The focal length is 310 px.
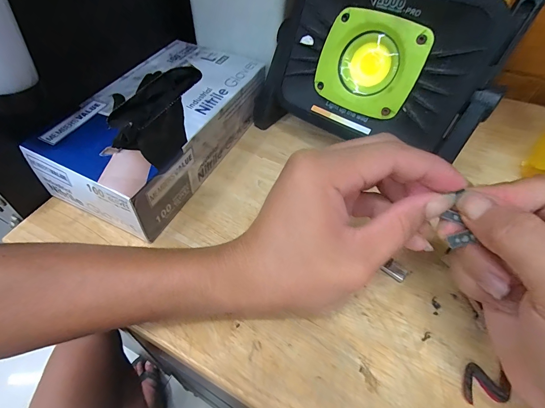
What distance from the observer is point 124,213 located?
0.750ft

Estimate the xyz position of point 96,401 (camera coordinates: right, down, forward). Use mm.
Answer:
(-287, 323, 475)

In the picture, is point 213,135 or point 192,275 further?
point 213,135

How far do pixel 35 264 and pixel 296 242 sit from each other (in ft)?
0.51

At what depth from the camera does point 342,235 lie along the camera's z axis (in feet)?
0.53

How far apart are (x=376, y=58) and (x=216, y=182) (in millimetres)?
186

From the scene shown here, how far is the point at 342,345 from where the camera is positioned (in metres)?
0.22

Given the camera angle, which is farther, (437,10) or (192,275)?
(437,10)

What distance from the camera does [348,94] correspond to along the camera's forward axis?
29.5cm

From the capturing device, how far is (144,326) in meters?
0.21

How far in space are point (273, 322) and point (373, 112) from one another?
0.20 metres

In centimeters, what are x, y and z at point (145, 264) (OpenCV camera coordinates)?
(-7.9, 3.7, 18.3)

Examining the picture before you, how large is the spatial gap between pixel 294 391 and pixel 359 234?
4.49 inches

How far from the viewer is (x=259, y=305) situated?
18.2cm

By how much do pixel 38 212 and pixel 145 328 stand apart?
0.16 metres

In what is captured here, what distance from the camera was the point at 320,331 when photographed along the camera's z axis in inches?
8.86

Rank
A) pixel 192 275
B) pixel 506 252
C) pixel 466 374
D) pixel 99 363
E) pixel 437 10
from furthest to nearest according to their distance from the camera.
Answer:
1. pixel 99 363
2. pixel 437 10
3. pixel 466 374
4. pixel 192 275
5. pixel 506 252

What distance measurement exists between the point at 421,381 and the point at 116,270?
0.21 meters

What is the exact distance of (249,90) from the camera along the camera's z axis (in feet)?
1.07

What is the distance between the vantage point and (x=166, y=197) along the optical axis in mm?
253

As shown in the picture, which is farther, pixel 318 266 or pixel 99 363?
pixel 99 363

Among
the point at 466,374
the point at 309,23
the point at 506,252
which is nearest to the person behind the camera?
the point at 506,252

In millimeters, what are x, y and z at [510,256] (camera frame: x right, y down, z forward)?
(107, 24, 152)
